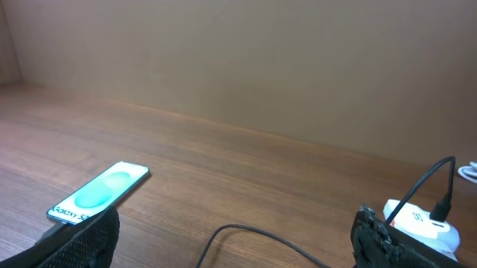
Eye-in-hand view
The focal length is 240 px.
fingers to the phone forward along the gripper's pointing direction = 22.6 cm
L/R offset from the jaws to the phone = Left by 20.6 cm
